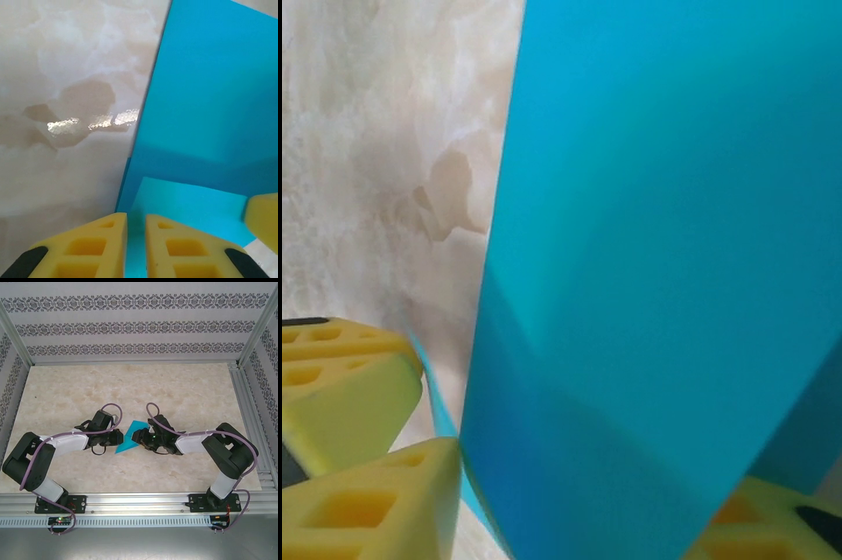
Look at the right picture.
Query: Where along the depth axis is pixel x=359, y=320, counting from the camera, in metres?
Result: 0.233 m
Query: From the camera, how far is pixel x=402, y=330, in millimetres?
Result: 193 mm
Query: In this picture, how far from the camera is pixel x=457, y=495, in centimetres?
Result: 8.8 cm
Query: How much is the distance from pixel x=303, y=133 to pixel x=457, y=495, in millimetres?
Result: 237 mm
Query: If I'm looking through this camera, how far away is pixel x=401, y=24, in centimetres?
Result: 14.7 cm
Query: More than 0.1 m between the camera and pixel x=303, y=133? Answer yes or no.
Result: yes
